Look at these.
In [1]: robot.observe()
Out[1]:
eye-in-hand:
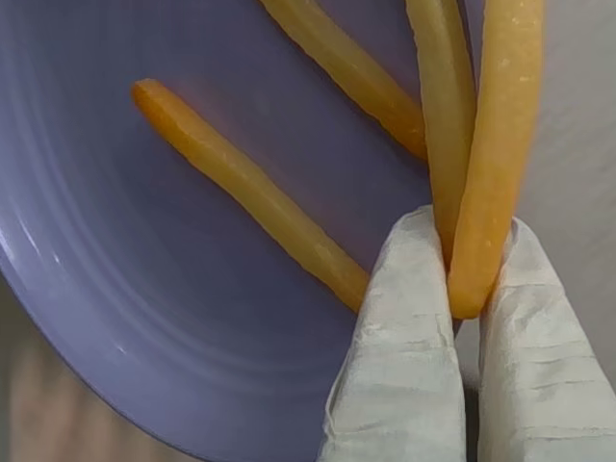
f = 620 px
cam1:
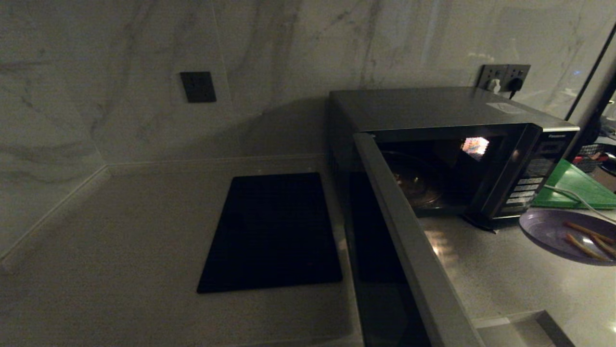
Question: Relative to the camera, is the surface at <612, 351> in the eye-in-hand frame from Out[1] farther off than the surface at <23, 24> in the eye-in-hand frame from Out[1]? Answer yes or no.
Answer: Yes

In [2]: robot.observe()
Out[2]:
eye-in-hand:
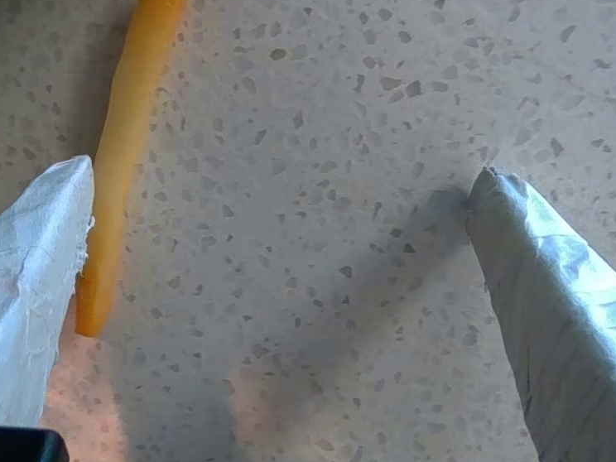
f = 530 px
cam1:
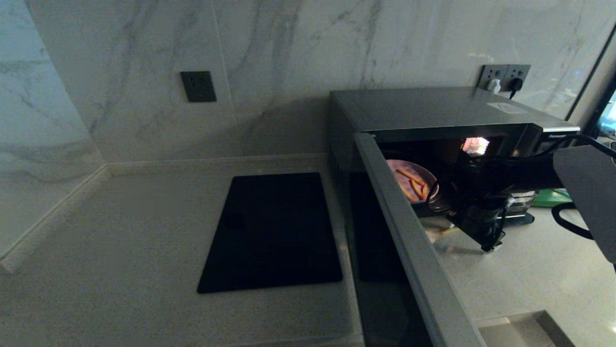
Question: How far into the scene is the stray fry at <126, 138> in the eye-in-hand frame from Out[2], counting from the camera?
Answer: 12.4 centimetres

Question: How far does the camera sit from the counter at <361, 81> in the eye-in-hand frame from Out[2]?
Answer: 12.6 centimetres

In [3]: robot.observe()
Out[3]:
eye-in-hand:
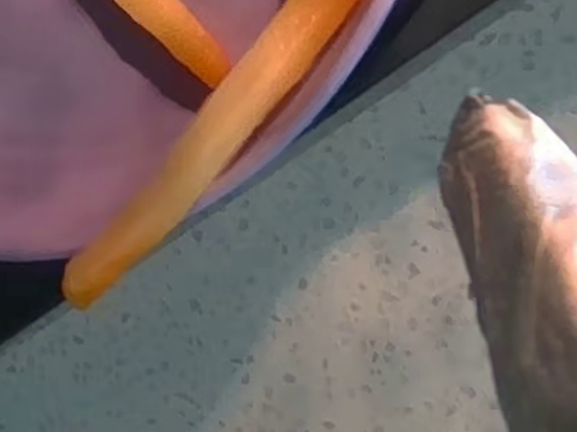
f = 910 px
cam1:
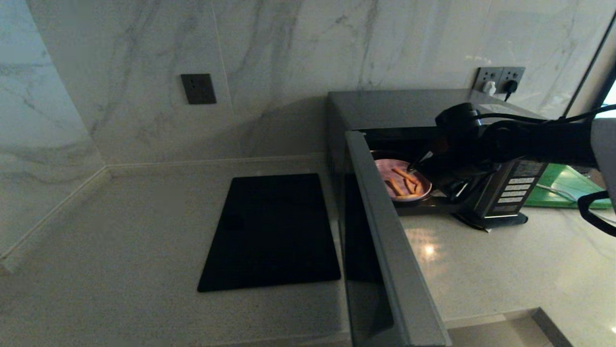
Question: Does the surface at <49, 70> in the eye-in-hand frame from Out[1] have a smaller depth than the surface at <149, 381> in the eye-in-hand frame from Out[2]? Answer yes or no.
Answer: No

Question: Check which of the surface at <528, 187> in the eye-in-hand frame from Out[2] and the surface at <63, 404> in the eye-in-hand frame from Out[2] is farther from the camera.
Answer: The surface at <63, 404> in the eye-in-hand frame from Out[2]

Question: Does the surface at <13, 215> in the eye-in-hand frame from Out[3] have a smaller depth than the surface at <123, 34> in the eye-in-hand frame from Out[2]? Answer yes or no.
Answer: No

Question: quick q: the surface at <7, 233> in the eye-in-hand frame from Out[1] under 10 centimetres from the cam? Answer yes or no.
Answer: No

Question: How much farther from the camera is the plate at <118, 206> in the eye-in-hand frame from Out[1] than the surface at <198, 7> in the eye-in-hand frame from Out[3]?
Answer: 2.9 centimetres

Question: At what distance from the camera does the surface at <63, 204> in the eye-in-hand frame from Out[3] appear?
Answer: 19.6 centimetres

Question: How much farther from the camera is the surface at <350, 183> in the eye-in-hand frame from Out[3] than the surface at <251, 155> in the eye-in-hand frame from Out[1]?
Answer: 6.7 centimetres

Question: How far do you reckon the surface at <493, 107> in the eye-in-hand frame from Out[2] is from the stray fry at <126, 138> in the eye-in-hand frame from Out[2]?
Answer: 8.6 centimetres

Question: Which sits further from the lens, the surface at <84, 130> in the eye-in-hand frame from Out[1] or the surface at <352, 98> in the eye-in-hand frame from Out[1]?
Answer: The surface at <84, 130> in the eye-in-hand frame from Out[1]

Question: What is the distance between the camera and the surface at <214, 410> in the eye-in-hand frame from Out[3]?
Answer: 27.7 centimetres

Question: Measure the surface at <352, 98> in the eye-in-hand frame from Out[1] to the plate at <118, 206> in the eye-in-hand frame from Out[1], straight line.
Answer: 9.3 centimetres

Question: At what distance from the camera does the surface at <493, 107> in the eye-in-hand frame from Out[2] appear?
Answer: 12.9 centimetres

